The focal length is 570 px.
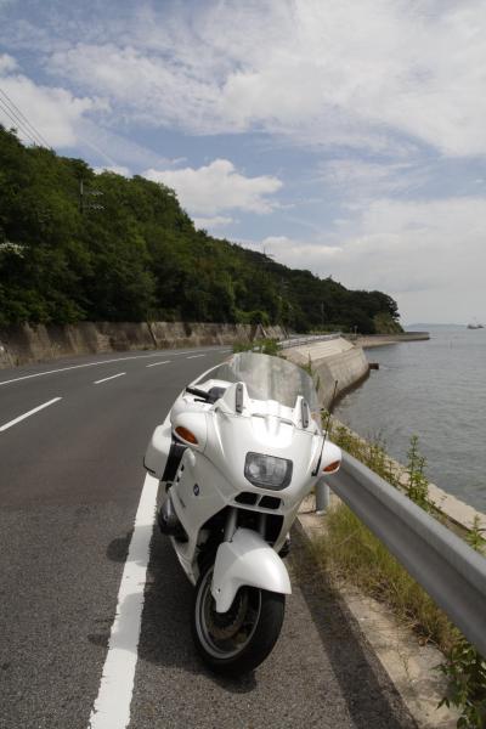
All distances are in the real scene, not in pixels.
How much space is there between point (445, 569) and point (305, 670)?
92 cm

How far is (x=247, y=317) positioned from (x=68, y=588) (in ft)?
247

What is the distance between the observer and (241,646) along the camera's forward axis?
9.37 feet

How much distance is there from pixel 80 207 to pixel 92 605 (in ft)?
133

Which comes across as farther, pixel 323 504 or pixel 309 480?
pixel 323 504

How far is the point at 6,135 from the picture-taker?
25.3 metres

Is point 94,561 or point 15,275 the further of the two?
point 15,275

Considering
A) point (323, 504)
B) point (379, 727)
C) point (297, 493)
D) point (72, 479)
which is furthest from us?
point (72, 479)

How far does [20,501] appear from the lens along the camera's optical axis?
18.7ft

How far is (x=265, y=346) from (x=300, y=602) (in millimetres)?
21162

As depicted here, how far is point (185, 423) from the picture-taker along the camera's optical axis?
3.24m

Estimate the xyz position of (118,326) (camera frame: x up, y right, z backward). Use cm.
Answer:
(271, -881, -4044)

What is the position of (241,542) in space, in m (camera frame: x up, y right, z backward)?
(-0.91, -0.01, -2.93)

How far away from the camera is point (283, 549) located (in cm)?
354

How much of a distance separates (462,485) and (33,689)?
1192cm

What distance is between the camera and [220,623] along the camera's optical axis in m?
3.09

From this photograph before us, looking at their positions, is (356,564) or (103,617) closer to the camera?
(103,617)

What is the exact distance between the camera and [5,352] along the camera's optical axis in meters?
24.1

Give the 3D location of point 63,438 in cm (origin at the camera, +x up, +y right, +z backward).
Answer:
(-113, -275, -877)

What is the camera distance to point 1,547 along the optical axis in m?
4.50

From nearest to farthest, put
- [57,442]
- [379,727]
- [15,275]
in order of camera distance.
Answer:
[379,727], [57,442], [15,275]

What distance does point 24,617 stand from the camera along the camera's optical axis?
3.38 m

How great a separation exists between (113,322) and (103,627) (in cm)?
3791
